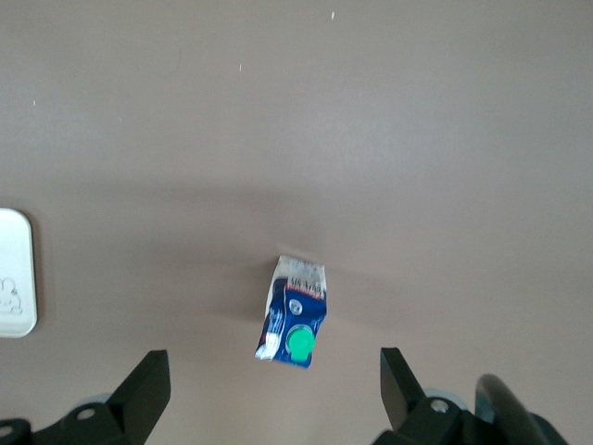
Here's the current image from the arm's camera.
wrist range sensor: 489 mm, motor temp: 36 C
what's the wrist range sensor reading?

489 mm

What is the depth value of the milk located at (296, 315) (cm)?

Depth: 41.3 cm.

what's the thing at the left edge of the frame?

white rounded-corner object with a bunny drawing

Along the viewing direction, how far away is the spot at pixel (372, 221) (cm)?

It's roughly 58.2 cm from the lens.

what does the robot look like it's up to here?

It looks like the open gripper is lining up to pick up the small blue and white carton.

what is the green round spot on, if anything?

It's on the blue and white carton.

